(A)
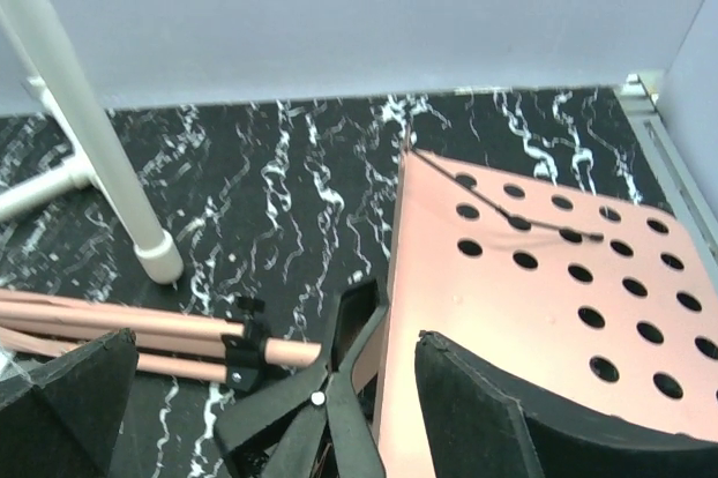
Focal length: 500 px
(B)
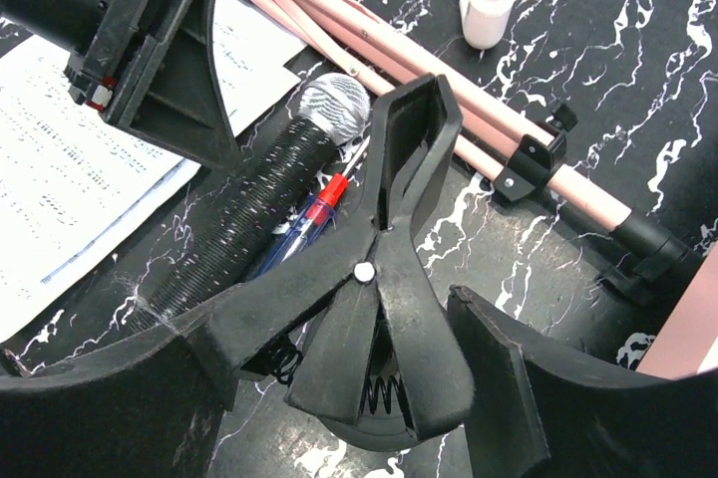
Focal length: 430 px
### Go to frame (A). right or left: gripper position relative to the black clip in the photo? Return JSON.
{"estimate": "right"}

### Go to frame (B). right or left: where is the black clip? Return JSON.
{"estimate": "right"}

